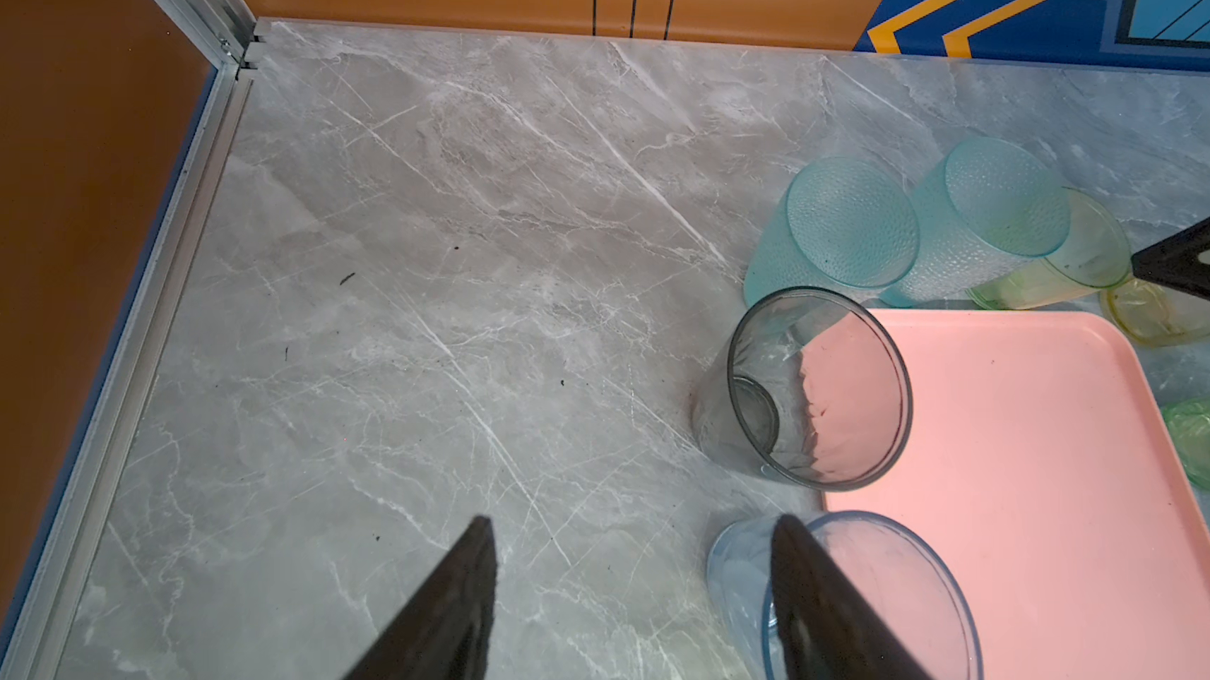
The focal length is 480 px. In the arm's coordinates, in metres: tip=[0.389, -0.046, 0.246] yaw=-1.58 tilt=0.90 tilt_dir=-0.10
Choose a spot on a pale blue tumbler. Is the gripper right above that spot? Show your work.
Pale blue tumbler: pixel (989, 203)
Spot straight below the gripper: (599, 517)
Gap right in the image ≈ 0.223 m
Gap up in the image ≈ 0.159 m
Image right, in the arm's axes = (cos(yaw), sin(yaw)) = (cos(-1.58), sin(-1.58)) = (-0.009, -1.000)
Image up, in the arm's axes = (-sin(yaw), cos(yaw)) = (1.000, -0.009)
Move = gap right * image right + gap up * image up = 0.223 * (-0.009, -1.000) + 0.159 * (1.000, -0.009) = (0.157, -0.224) m
Goal = tip + move = (0.389, -0.046) + (0.157, -0.224) = (0.546, -0.270) m
Distance to move = sqrt(0.157^2 + (-0.224)^2) = 0.274 m
Lined up (within 0.02 m)? 0.274 >= 0.02, so no
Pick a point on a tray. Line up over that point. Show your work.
Tray: pixel (1037, 483)
Spot straight below the gripper: (599, 517)
Gap right in the image ≈ 0.308 m
Gap up in the image ≈ 0.019 m
Image right, in the arm's axes = (cos(yaw), sin(yaw)) = (cos(-1.58), sin(-1.58)) = (-0.009, -1.000)
Image up, in the arm's axes = (-sin(yaw), cos(yaw)) = (1.000, -0.009)
Move = gap right * image right + gap up * image up = 0.308 * (-0.009, -1.000) + 0.019 * (1.000, -0.009) = (0.016, -0.308) m
Goal = tip + move = (0.389, -0.046) + (0.016, -0.308) = (0.405, -0.354) m
Distance to move = sqrt(0.016^2 + (-0.308)^2) = 0.308 m
Lined up already (within 0.02 m)? 0.308 >= 0.02, so no
